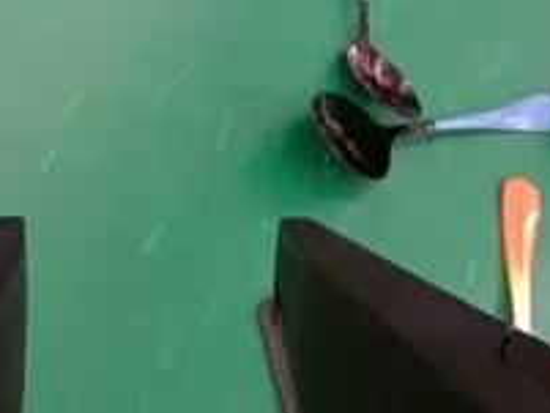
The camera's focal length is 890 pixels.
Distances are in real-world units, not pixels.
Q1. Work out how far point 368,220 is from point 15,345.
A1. Measured in 3D, the distance from point 368,220 to point 15,345 is 29.6 cm.

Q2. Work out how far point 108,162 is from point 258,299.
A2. Measured in 3D, the distance from point 108,162 to point 258,299 is 7.2 cm.

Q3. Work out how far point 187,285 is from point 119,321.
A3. Measured in 3D, the distance from point 187,285 to point 119,321 is 3.2 cm.

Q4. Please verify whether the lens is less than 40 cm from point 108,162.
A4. Yes.

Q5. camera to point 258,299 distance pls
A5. The distance from the camera to point 258,299 comes out to 32.8 cm.

